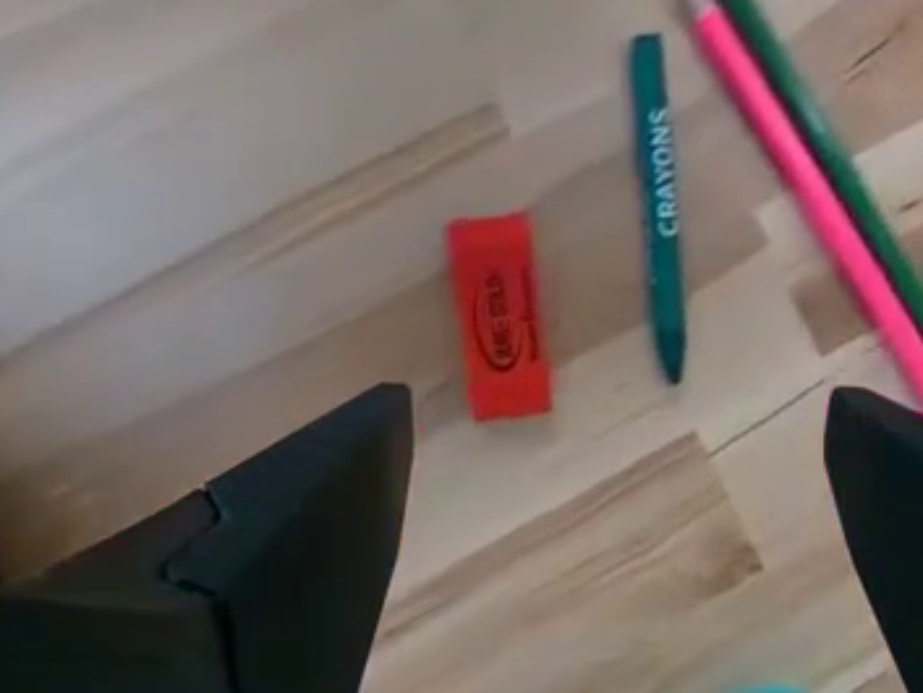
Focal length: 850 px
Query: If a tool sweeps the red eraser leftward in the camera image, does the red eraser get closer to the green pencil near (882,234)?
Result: no
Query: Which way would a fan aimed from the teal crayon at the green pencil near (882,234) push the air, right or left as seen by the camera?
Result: right
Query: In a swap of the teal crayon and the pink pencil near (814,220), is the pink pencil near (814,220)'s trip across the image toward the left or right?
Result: left
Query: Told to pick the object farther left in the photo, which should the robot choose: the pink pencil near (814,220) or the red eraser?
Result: the red eraser
